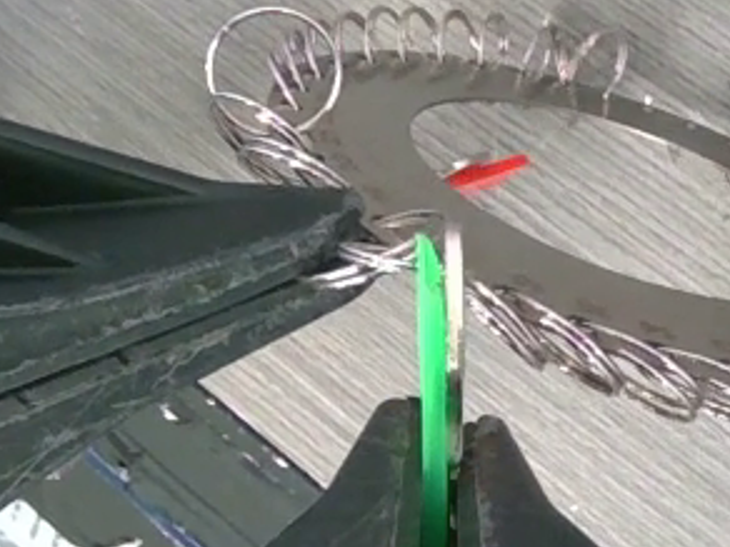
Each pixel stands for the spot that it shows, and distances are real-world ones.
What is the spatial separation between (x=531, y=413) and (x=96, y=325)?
193 mm

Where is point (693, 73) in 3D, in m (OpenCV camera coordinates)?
(0.084, -0.051, 0.270)

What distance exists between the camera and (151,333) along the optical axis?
0.155 meters

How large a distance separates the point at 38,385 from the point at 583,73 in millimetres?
179

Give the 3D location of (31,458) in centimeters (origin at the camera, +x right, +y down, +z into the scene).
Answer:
(-4.7, 2.6, 15.8)

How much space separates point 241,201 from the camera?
16.7 cm

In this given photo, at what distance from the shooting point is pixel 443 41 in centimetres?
29.8

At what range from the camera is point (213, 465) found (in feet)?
1.289

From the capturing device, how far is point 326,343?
35.3 cm

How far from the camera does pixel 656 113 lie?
10.88 inches

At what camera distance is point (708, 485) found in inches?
11.77

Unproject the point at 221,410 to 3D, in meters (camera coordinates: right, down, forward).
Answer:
(-0.049, 0.048, 0.384)

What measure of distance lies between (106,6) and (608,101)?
0.562 feet

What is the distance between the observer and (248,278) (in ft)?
0.504

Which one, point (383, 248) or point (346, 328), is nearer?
point (383, 248)

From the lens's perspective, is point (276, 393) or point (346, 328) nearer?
point (346, 328)

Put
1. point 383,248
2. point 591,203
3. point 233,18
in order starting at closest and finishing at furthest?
point 383,248, point 591,203, point 233,18

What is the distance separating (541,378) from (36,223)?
17.4cm

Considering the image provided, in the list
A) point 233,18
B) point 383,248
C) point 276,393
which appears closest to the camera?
point 383,248

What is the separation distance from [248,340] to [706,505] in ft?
0.630

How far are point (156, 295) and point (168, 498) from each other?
0.889 feet

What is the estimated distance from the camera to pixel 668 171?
28.0cm
